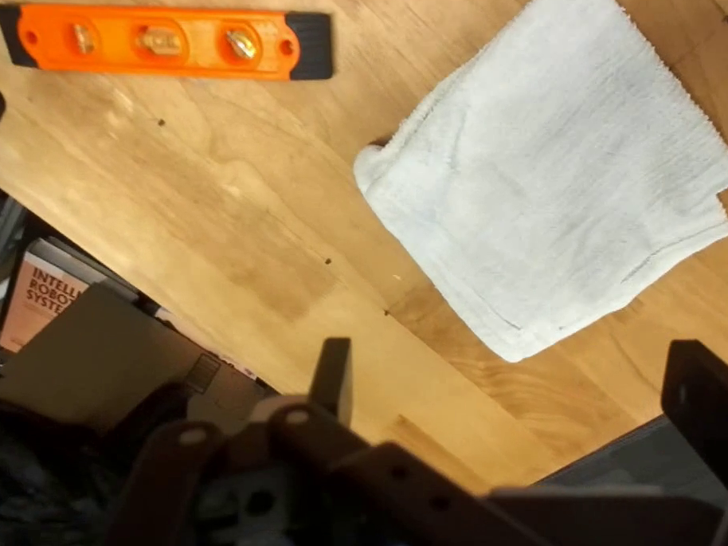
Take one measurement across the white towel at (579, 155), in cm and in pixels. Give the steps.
Physical span ≈ 20.9 cm
Edges: (427, 274), (676, 81)
Span in pixels = √((676 - 427)² + (274 - 81)²) = 315 px
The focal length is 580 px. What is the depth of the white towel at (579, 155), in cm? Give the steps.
Distance from the camera = focal length × physical span / span in pixels = 580 × 20.9 / 315 = 38.5 cm
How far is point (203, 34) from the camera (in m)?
0.377
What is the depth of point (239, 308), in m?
0.513
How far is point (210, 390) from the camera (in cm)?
96.5
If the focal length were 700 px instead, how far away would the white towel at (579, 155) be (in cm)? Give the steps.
Distance from the camera = focal length × physical span / span in pixels = 700 × 20.9 / 315 = 46.4 cm
